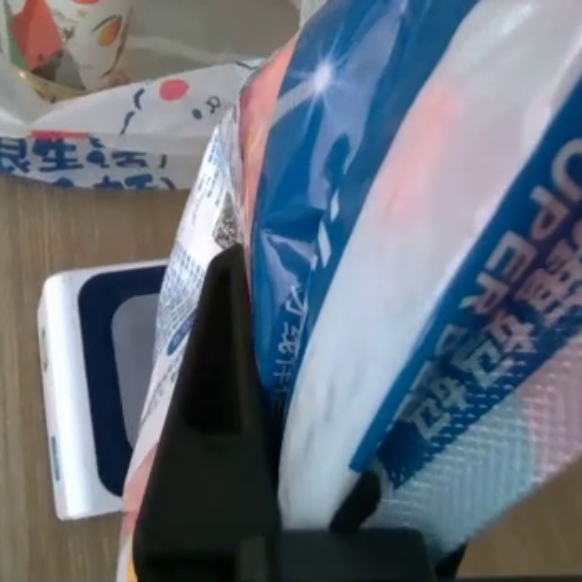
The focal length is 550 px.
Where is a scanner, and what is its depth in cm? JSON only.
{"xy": [91, 394], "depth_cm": 19.9}
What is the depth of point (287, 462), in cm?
7.0
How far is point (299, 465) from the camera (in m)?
0.068
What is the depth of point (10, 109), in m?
0.201
